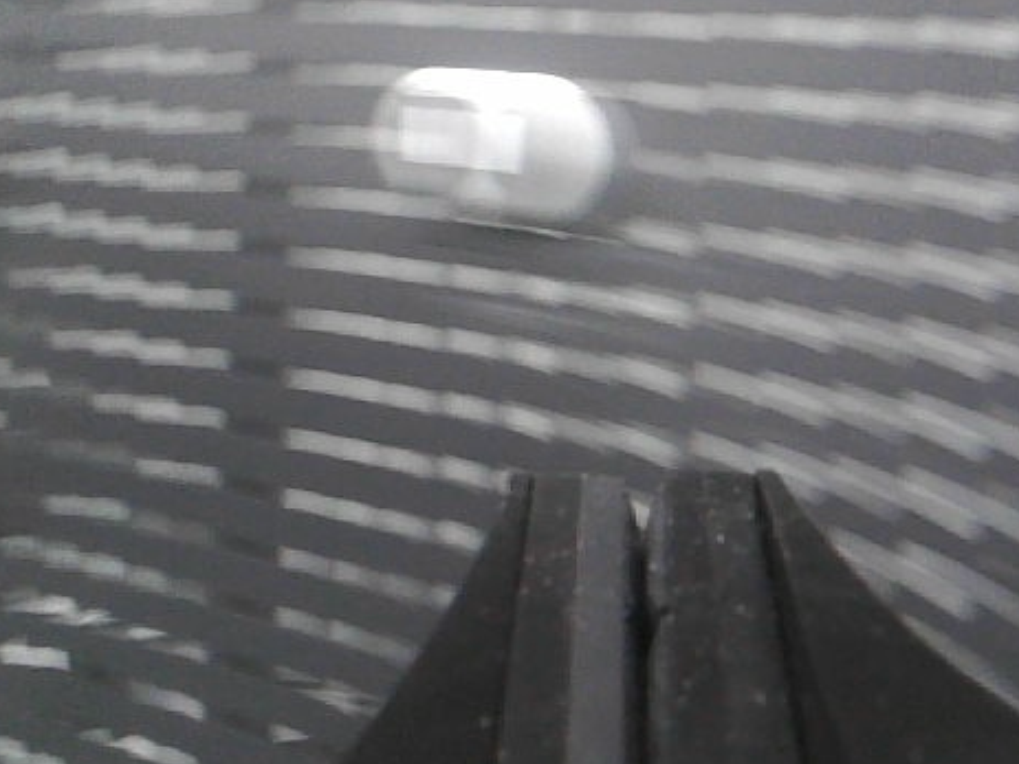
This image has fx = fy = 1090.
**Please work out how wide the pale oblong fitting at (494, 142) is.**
3.6 centimetres

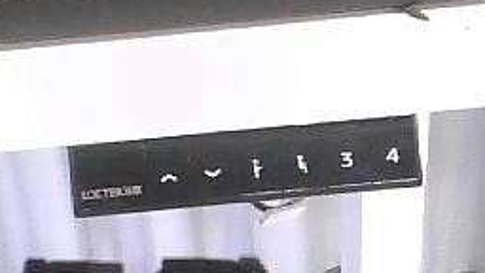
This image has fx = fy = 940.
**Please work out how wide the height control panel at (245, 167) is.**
2.6 centimetres

